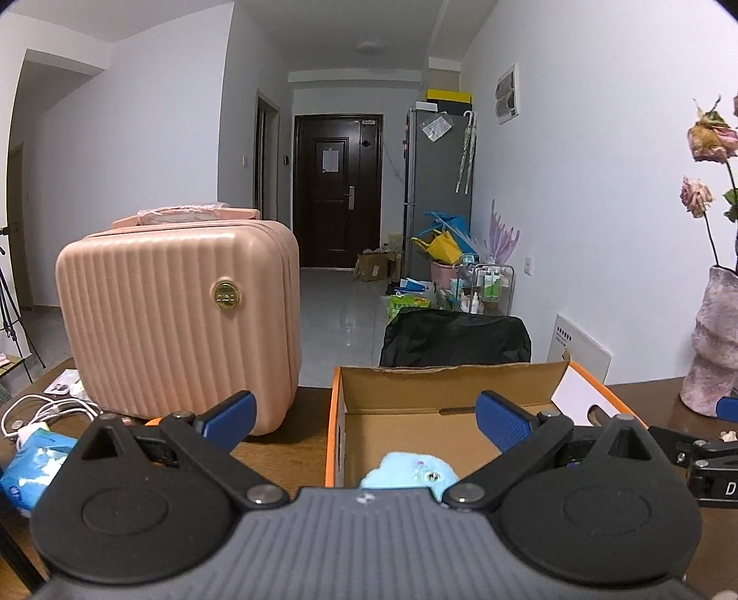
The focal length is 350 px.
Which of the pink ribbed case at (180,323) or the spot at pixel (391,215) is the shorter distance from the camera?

The pink ribbed case at (180,323)

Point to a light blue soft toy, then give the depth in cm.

(407,469), 28cm

